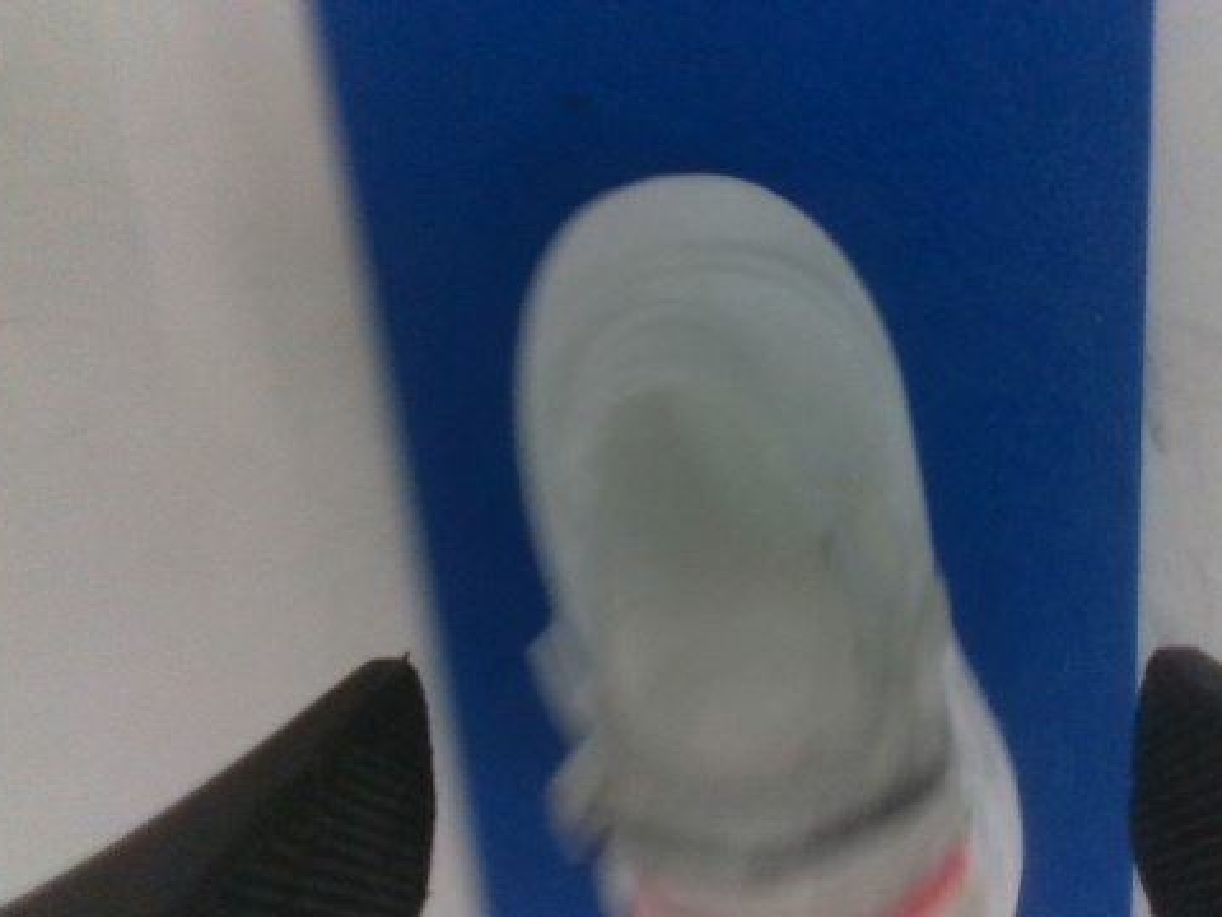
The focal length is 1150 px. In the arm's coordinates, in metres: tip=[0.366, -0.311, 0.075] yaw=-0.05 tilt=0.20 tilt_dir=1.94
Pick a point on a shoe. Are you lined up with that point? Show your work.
Shoe: at (782, 785)
Going straight down, the gripper lands at: (802, 625)
Error right in the picture: about -0.003 m
Error up in the picture: about -0.021 m
Picture right, in the arm's axes = (cos(yaw), sin(yaw)) = (cos(-0.05), sin(-0.05)) = (0.999, -0.050)
Picture up, in the arm's axes = (-sin(yaw), cos(yaw)) = (0.050, 0.999)
Move = error right * picture right + error up * picture up = -0.003 * (0.999, -0.050) + (-0.021) * (0.050, 0.999) = (-0.004, -0.021) m
New position = tip + move = (0.366, -0.311) + (-0.004, -0.021) = (0.362, -0.332) m
Length of the move = sqrt((-0.004)^2 + (-0.021)^2) = 0.021 m
Lined up (within 0.02 m)? 0.021 >= 0.02, so no
